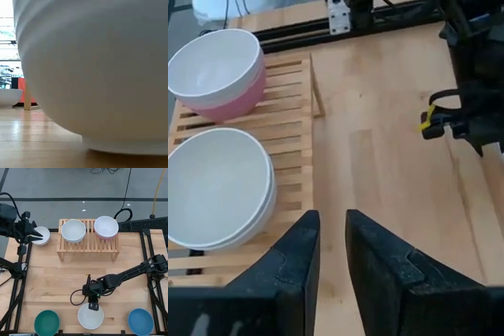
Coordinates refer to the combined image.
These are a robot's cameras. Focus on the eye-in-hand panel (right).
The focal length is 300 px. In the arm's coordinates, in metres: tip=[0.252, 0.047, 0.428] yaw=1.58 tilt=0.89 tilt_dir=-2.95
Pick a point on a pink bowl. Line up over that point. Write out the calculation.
Pink bowl: pixel (234, 101)
Going straight down, the gripper lands at: (378, 317)
Error right in the image ~ -0.164 m
Error up in the image ~ 0.261 m
Image right, in the arm's axes = (cos(yaw), sin(yaw)) = (cos(1.58), sin(1.58)) = (-0.009, 1.000)
Image up, in the arm's axes = (-sin(yaw), cos(yaw)) = (-1.000, -0.009)
Move = error right * image right + error up * image up = -0.164 * (-0.009, 1.000) + 0.261 * (-1.000, -0.009) = (-0.260, -0.166) m
Target = tip + move = (0.252, 0.047) + (-0.260, -0.166) = (-0.008, -0.119) m
Distance to move = sqrt((-0.260)**2 + (-0.166)**2) = 0.308 m
Lined up to begin with (within 0.02 m)? 0.308 >= 0.02, so no
